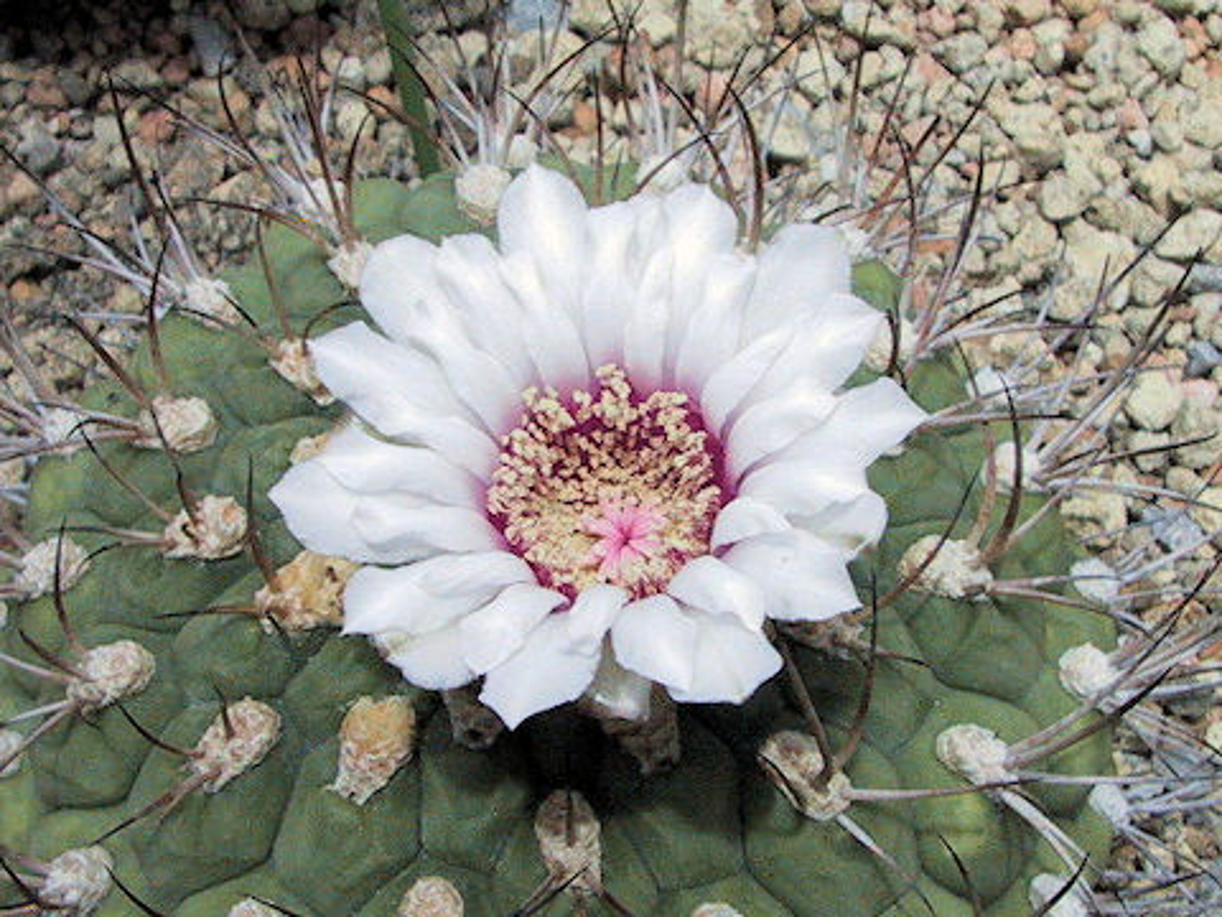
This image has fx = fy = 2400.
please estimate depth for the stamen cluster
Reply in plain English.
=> In camera coordinates, the stamen cluster has a depth of 190 millimetres.
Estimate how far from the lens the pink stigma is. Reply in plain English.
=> From the viewpoint of this photo, the pink stigma is 184 millimetres away.
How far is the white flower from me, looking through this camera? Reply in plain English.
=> Looking through the camera, the white flower is about 190 millimetres away.
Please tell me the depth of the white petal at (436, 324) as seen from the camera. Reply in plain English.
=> The estimated depth of the white petal at (436, 324) from the camera is 179 millimetres.
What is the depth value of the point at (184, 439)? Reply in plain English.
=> Measured from the camera, the point at (184, 439) is 207 millimetres away.
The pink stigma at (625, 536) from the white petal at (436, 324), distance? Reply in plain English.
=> The vector from the pink stigma at (625, 536) to the white petal at (436, 324) has a length of 22 millimetres.
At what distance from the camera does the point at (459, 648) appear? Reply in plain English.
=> The camera is separated from the point at (459, 648) by 170 millimetres.
